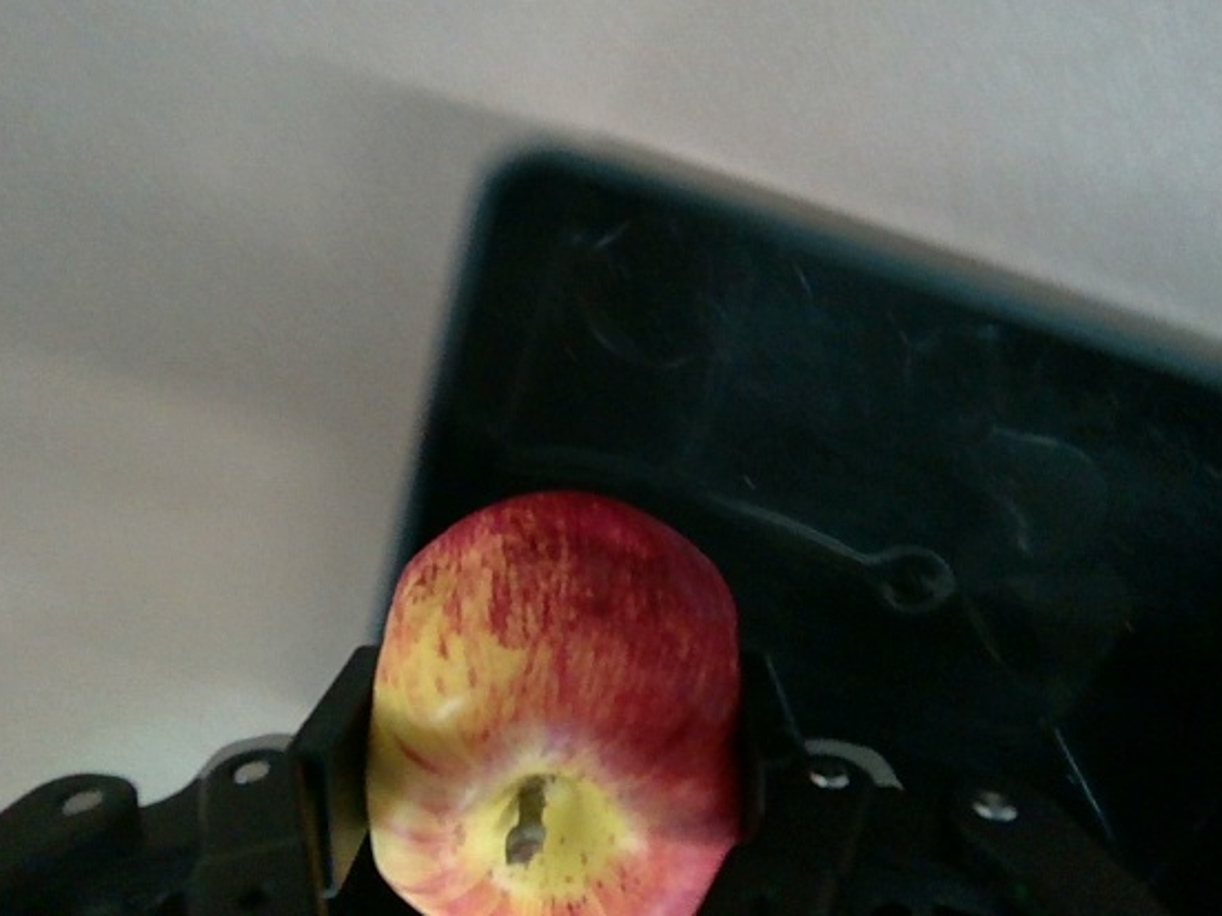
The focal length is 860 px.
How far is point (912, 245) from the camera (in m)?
0.258
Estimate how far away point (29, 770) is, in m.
0.384
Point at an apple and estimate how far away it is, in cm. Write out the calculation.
Pixel: (557, 704)
Edge pixels: (373, 704), (739, 704)
Size in pixels = 739 - 373 = 366 px
Real size ≈ 5.8 cm
Depth = focal length × real size / size in pixels = 860 × 5.8 / 366 = 13.6 cm
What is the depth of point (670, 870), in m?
0.130
